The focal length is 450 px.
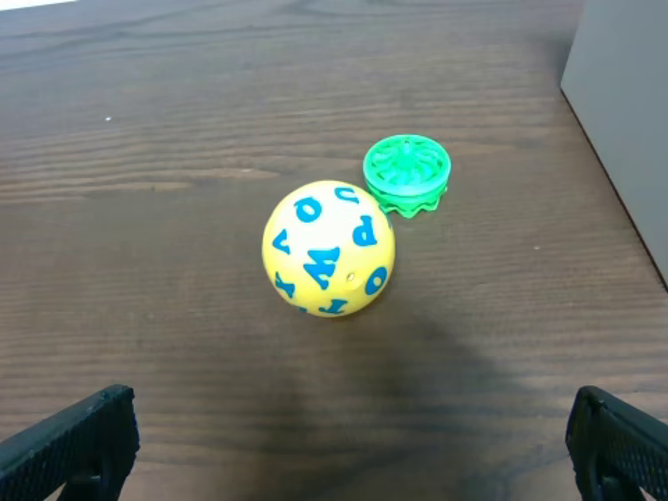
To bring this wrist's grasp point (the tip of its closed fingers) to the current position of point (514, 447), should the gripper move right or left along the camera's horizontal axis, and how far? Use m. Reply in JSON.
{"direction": "right", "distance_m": 0.074}

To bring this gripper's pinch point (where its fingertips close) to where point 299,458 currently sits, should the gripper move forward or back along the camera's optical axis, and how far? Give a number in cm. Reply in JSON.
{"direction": "forward", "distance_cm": 10.1}

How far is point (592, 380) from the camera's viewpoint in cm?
20.0

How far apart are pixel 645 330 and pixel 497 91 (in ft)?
0.68

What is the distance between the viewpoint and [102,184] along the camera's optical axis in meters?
0.33

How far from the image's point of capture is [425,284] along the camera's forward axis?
0.794 ft

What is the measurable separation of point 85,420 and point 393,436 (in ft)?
0.48

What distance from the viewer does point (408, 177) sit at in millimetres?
263

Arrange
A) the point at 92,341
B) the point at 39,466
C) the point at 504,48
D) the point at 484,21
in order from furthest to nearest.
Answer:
the point at 484,21 → the point at 504,48 → the point at 92,341 → the point at 39,466

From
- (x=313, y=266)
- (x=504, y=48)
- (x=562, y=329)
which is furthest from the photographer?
(x=504, y=48)

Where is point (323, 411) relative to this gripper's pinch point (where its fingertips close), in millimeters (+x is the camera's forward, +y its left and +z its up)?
(112, 6, -40)

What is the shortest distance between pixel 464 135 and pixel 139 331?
9.47 inches

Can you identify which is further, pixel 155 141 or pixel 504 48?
pixel 504 48

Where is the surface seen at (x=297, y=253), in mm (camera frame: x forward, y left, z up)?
(194, 16, -1)

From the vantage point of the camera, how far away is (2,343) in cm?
25.1

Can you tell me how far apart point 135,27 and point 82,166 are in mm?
219

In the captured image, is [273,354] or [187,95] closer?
[273,354]

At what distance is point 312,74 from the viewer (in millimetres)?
381

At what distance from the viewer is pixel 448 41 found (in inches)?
15.36

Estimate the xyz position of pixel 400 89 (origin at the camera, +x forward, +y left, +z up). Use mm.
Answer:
(353, -52, 126)

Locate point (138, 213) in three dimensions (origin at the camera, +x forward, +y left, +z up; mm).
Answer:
(301, 129, 24)

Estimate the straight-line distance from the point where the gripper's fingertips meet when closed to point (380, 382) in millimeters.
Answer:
122

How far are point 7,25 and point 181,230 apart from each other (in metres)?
0.43

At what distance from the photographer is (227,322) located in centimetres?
24.3

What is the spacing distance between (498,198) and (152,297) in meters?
0.21

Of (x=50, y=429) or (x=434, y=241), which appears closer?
(x=50, y=429)

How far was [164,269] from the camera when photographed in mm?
270
